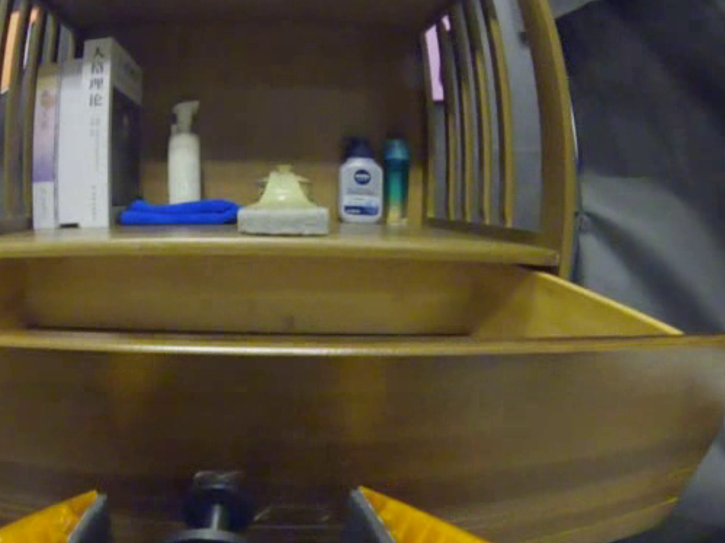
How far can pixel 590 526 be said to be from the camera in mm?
187

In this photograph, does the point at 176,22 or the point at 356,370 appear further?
the point at 176,22

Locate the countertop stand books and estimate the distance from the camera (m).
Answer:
(87,144), 0.451 m

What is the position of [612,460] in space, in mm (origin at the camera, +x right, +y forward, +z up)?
(126, 179, -93)

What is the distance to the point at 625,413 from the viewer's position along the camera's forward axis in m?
0.17

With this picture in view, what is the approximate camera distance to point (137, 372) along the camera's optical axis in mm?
125

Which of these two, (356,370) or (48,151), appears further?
(48,151)

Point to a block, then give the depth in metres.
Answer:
(285,222), 0.360 metres

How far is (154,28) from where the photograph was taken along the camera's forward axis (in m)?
0.58

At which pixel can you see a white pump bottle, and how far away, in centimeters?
[183,154], 58.6 centimeters

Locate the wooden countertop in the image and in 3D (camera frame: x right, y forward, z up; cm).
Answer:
(456, 247), at (7.7, 37.1, 2.3)

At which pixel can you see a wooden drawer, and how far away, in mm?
[244,411], 135 mm

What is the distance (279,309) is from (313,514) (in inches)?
12.06

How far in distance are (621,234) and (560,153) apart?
25.59 inches

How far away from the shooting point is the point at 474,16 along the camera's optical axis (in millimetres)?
479

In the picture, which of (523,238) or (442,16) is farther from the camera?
(442,16)

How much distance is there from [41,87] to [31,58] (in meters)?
0.06

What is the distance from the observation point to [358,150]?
65.0 centimetres

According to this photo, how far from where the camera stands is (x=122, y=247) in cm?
31.2

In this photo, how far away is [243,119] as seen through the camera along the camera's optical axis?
637 millimetres

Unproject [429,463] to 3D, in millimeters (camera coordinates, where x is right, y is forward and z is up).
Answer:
(28, 154, -77)

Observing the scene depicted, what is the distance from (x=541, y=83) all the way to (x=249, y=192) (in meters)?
0.45

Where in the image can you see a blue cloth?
(179,214)
